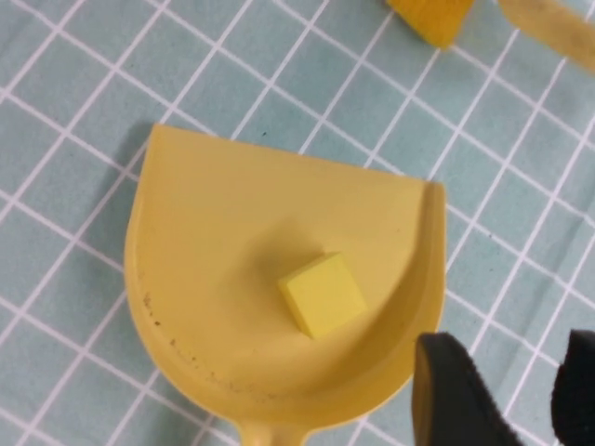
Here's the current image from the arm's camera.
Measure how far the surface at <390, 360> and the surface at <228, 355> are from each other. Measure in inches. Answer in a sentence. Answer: It comes to 3.9 inches.
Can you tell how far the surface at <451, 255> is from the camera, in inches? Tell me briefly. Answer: Maybe 14.2 inches.
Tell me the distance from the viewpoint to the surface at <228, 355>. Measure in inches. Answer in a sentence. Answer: The depth is 12.8 inches.
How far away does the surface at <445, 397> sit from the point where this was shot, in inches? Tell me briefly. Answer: Roughly 3.3 inches from the viewpoint.
